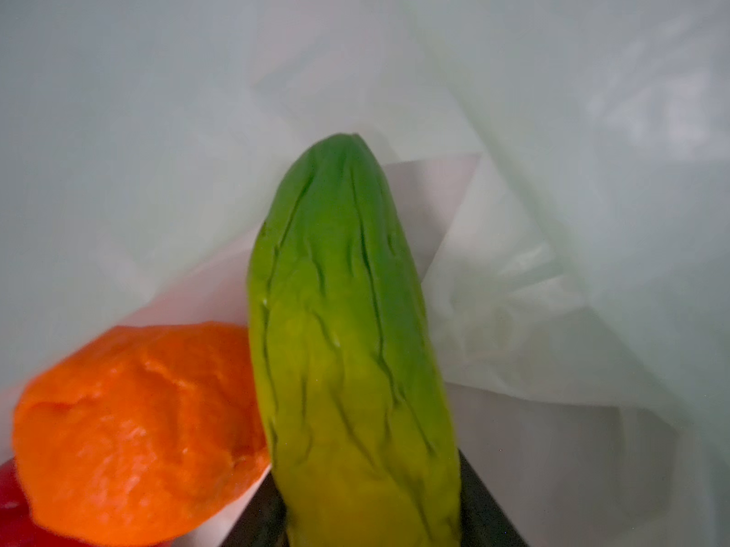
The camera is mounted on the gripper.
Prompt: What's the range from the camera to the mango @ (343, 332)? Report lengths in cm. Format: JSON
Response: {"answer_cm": 6.7}

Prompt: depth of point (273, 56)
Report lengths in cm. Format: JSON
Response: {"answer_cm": 15.9}

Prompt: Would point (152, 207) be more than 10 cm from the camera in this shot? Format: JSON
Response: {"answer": true}

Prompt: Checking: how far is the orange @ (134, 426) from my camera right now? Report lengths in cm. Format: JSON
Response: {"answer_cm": 7.5}

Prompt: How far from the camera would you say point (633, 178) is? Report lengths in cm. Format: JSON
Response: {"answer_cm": 10.2}

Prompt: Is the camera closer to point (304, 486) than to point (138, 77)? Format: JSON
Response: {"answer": true}

